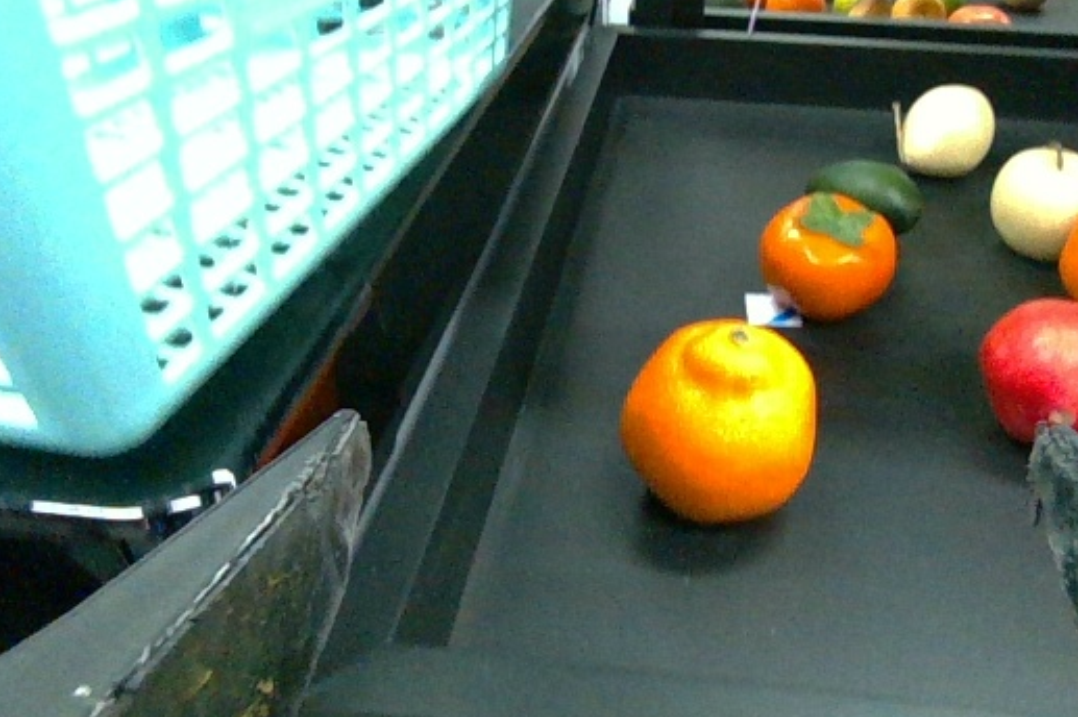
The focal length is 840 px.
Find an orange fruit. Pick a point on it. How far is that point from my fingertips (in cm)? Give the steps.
Where the fingertips would meet: pixel (696, 446), depth: about 10.2 cm
Orange fruit: pixel (722, 417), depth: about 38.7 cm
Forward = object depth - fingertip depth = 38.7 - 10.2 = 28.5 cm
Right of the fingertips: about 3.7 cm
Down from the fingertips: about 4.7 cm
Distance = sqrt(forward^2 + right^2 + down^2) = sqrt(28.5^2 + 3.7^2 + 4.7^2) = 29.1 cm
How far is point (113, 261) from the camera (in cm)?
19.4
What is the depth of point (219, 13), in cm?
22.0
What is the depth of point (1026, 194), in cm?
62.8
